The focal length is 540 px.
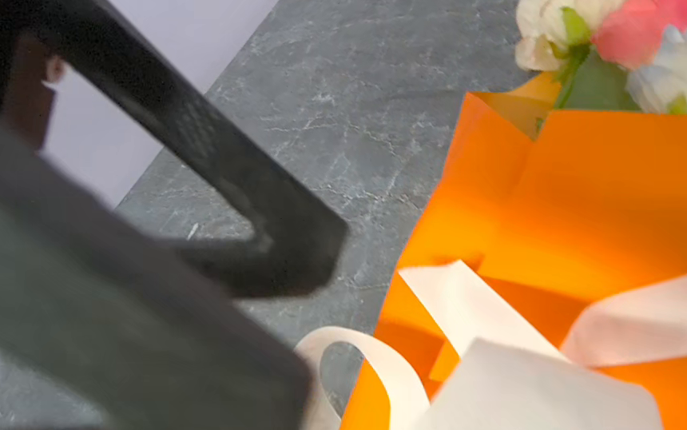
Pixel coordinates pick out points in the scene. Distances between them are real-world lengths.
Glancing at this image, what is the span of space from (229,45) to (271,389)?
68.0 centimetres

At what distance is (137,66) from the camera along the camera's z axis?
0.101 metres

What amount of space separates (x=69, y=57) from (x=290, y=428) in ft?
0.265

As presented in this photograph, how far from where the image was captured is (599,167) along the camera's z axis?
21.8 cm

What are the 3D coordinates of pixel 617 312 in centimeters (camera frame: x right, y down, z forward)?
(9.9, 3.3, 17.9)

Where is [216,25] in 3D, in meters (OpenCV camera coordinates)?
(-0.141, -0.209, 0.673)

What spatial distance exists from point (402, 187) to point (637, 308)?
0.690ft

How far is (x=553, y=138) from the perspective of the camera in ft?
0.781

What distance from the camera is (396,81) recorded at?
1.452 ft

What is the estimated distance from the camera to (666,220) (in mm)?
189

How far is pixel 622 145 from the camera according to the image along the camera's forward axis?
0.700 feet

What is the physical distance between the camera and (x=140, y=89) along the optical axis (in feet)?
0.333

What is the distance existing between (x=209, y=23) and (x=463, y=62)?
37.5cm

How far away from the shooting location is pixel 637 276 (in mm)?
189

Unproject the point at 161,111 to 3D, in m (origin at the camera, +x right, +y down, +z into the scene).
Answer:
(-0.031, -0.017, 0.102)

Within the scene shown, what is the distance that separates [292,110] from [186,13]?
0.226 metres

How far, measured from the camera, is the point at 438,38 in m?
0.438
